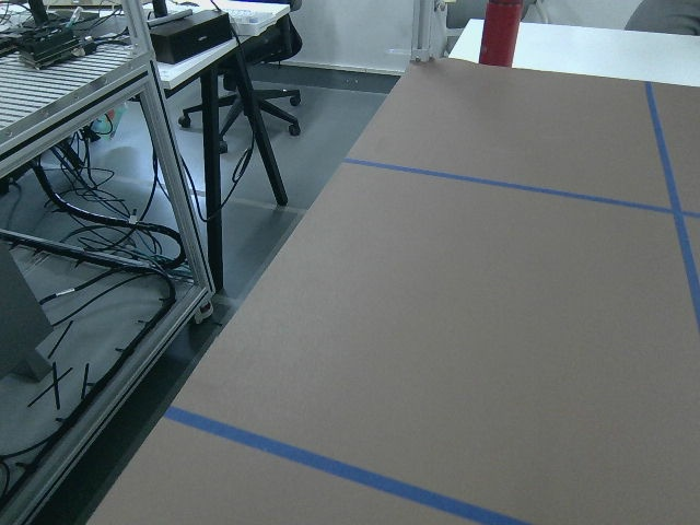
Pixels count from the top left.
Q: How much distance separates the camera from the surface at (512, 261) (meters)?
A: 0.514 m
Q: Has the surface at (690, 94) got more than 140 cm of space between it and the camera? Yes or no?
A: no
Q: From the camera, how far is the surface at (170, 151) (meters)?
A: 1.253 m
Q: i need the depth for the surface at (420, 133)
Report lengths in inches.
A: 28.4 in
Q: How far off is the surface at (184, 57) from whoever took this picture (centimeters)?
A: 128.5 cm
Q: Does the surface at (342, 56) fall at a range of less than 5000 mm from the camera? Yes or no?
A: yes
